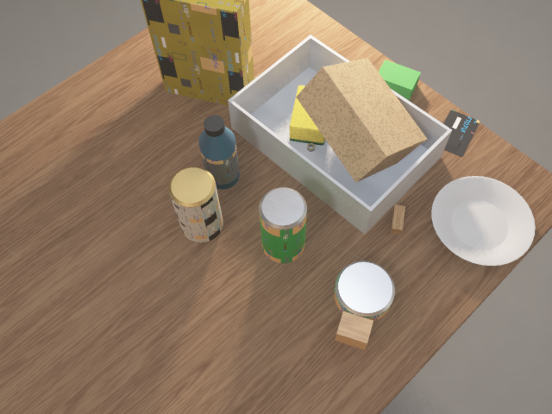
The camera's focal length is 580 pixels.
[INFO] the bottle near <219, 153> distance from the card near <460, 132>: 0.426 meters
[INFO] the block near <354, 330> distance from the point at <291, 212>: 0.184 meters
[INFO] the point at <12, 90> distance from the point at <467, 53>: 1.521 meters
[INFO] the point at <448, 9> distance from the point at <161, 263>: 1.620 meters
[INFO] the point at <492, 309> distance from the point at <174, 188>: 1.047 meters
